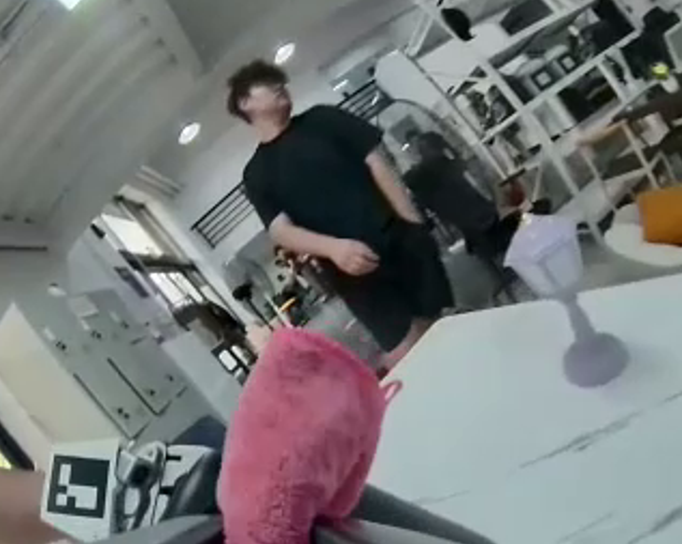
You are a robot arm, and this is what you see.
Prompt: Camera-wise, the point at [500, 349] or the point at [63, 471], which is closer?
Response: point at [63, 471]

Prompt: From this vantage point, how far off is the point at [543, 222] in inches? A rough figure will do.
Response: 12

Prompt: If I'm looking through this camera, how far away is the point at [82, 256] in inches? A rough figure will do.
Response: 104

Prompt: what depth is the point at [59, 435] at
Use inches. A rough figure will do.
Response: 43

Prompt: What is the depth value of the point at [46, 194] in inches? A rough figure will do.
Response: 80

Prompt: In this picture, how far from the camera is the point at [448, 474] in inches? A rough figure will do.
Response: 13

